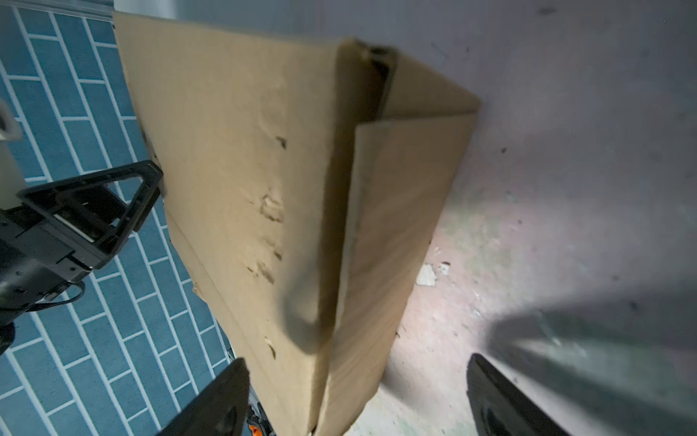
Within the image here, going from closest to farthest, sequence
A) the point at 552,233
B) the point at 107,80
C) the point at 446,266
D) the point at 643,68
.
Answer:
the point at 643,68 < the point at 552,233 < the point at 446,266 < the point at 107,80

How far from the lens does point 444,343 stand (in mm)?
116

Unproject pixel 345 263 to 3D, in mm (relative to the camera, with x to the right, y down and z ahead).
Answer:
(-2, 9, 65)

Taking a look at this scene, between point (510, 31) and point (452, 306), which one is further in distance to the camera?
point (452, 306)

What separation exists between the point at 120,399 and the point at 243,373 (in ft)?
2.241

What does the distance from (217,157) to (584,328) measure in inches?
5.75

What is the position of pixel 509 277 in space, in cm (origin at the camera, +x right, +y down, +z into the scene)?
(5.5, 1.6, 8.8)

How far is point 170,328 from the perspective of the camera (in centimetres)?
56.7

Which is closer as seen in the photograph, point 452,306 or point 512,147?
point 512,147

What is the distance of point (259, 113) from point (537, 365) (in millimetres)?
122

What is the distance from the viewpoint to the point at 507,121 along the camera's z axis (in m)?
0.076

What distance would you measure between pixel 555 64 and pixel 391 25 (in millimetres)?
57

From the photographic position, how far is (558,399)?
8.7cm

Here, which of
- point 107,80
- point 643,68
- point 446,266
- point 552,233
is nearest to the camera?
point 643,68

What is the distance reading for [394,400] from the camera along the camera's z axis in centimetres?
16.0

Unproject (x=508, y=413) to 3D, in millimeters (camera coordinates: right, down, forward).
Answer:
(43, 49, 69)

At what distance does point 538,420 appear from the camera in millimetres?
62

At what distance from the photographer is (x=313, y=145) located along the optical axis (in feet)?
0.182

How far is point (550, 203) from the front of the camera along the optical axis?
7.4 centimetres

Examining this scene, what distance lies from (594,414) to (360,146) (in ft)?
0.363

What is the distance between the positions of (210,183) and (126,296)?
1.905 feet

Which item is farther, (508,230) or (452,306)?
(452,306)

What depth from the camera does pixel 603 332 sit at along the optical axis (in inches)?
2.88
